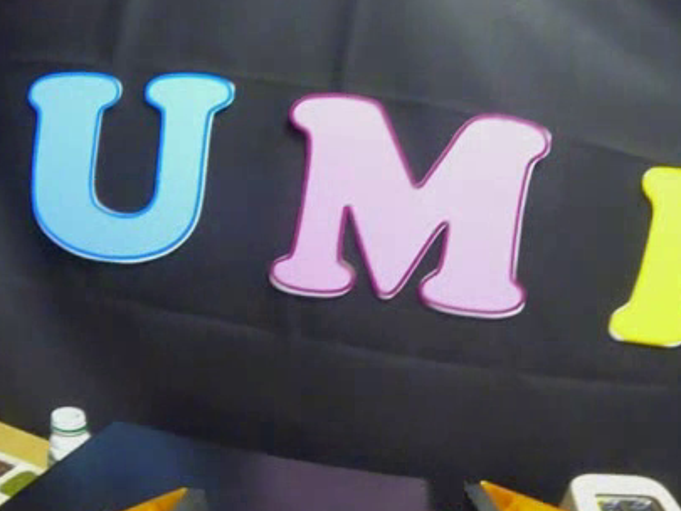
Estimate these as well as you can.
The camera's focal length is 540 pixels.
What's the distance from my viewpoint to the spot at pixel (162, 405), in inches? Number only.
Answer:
31.5
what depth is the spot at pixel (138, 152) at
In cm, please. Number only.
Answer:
75.5
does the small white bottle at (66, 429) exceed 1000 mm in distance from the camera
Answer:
no
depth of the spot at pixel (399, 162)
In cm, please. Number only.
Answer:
73.0
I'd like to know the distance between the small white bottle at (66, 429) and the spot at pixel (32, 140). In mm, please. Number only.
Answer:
532
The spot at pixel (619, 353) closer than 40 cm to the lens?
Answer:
no
